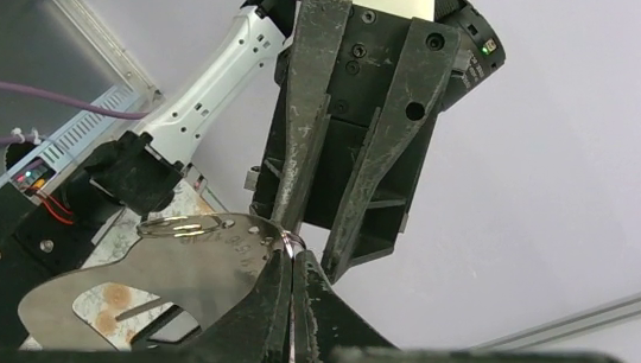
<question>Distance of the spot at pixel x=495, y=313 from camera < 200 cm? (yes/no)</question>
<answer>yes</answer>
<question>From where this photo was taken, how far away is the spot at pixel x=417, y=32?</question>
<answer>21.4 cm</answer>
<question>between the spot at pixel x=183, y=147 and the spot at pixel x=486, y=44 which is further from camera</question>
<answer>the spot at pixel x=183, y=147</answer>
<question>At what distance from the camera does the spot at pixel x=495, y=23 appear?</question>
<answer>74.2 cm</answer>
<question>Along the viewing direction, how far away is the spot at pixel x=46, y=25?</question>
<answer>70.7 cm</answer>
